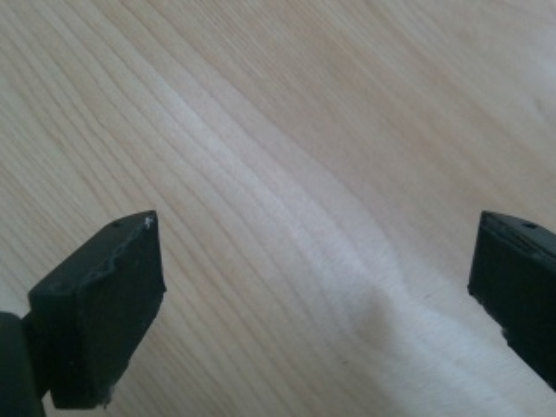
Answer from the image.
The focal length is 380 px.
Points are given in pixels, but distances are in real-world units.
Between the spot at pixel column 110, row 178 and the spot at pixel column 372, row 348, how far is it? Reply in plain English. Taking depth into account, the spot at pixel column 372, row 348 and the spot at pixel column 110, row 178 are 0.124 m apart.
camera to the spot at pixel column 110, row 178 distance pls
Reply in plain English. The estimated depth of the spot at pixel column 110, row 178 from the camera is 0.158 m.
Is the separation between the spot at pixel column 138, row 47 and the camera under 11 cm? no
